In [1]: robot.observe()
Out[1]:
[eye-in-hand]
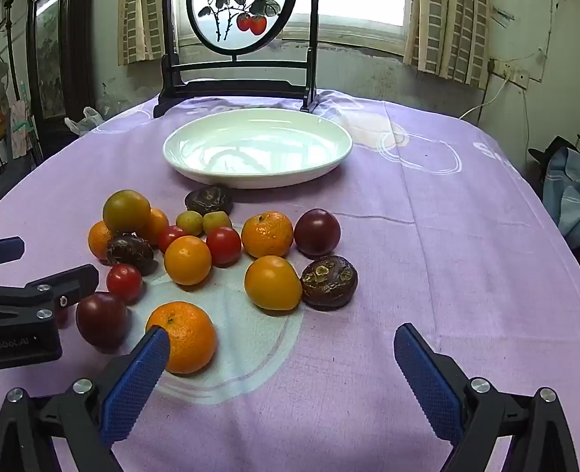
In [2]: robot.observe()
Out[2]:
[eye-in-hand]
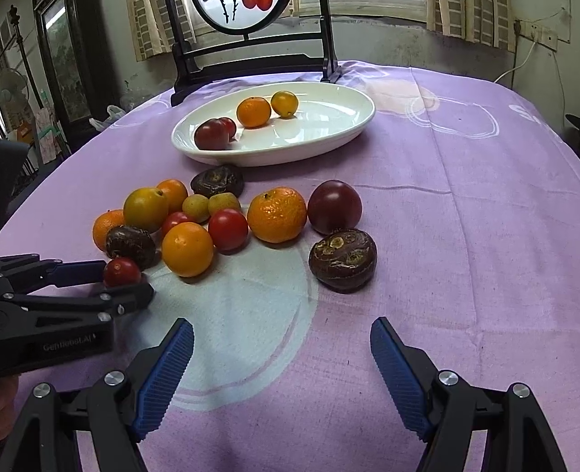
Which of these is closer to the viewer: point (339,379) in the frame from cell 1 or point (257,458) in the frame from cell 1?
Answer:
Point (257,458) in the frame from cell 1.
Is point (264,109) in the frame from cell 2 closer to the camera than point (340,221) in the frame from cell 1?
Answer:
No.
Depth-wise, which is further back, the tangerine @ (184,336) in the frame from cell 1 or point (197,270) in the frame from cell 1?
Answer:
Point (197,270) in the frame from cell 1.
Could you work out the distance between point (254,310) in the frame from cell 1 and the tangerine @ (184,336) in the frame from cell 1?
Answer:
64 mm.
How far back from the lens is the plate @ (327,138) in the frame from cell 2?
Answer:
240 mm.
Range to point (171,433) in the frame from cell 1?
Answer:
123 mm.
